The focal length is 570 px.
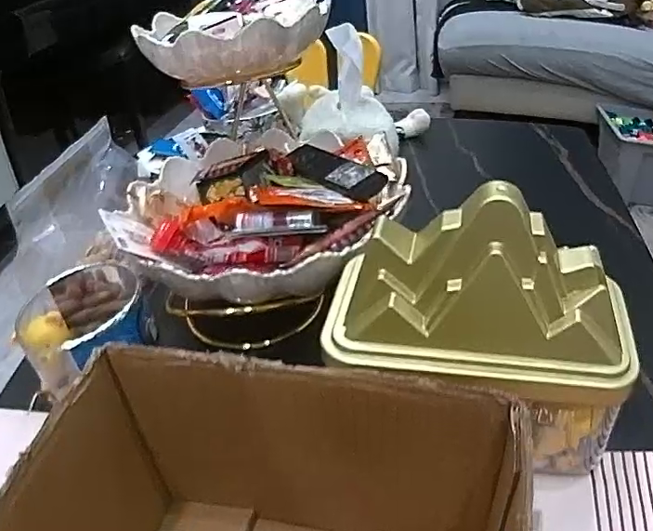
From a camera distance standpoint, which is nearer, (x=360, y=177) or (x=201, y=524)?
(x=201, y=524)

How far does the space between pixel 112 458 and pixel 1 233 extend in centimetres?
161.1

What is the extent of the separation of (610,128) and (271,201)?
1418 millimetres

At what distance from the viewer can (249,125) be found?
0.869 m

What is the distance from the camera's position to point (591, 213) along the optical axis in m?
0.691

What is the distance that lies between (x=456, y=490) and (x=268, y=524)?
0.140 metres

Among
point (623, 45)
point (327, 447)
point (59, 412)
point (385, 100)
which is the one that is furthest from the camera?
point (385, 100)

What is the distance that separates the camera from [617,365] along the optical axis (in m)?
0.321

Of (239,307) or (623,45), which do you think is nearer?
(239,307)

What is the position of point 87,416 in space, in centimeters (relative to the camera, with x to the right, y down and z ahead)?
(-13.4, 7.9, 29.2)

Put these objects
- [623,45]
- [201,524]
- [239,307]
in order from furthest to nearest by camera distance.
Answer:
[623,45]
[239,307]
[201,524]

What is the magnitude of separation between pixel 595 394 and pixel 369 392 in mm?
154

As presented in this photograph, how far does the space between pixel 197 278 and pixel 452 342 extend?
207 mm

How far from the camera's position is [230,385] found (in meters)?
0.292

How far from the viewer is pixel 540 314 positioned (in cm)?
32.7

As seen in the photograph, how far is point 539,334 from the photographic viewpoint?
0.326 meters

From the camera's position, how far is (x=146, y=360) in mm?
303

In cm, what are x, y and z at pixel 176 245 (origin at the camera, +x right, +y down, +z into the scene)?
(-12.9, -2.1, 48.8)

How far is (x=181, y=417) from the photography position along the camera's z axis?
31.8 centimetres

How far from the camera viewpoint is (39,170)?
5.844ft

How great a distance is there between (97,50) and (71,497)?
1.858 m

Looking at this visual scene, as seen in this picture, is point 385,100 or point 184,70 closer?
point 184,70

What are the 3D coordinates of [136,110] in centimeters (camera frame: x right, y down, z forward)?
(-67.7, -58.1, 194.4)
